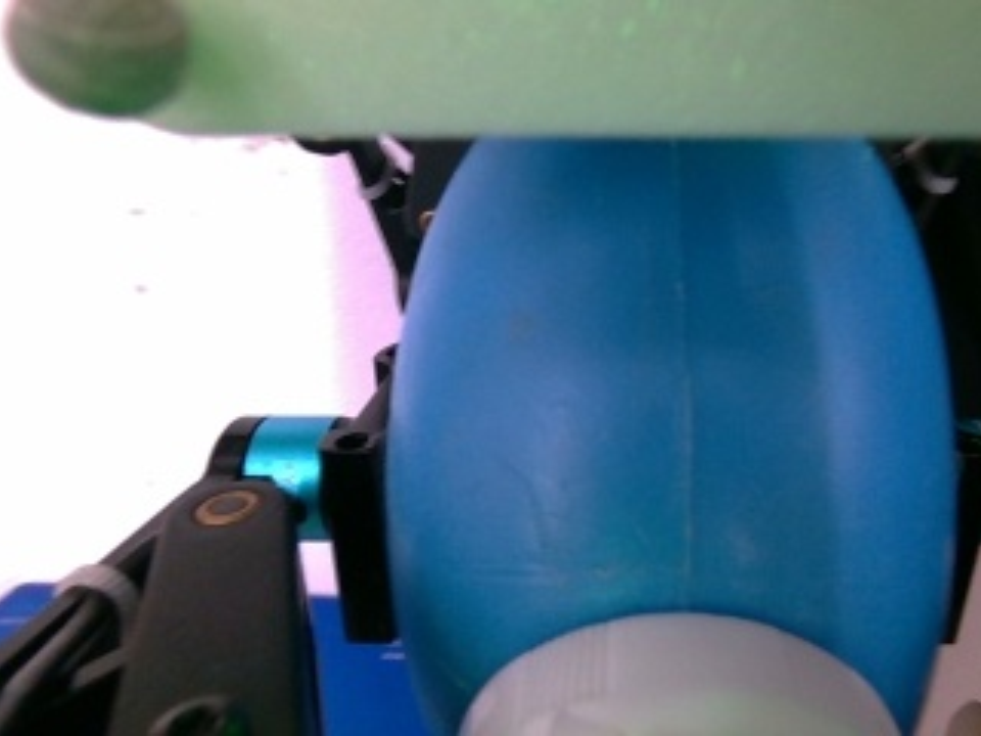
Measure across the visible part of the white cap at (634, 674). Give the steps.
Actual size ≈ 3.3 cm
Opposite edges: (495, 674), (859, 674)
Size in pixels = 859 - 495 = 364 px
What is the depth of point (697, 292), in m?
0.064
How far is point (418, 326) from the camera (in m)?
0.074
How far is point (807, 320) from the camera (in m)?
0.063
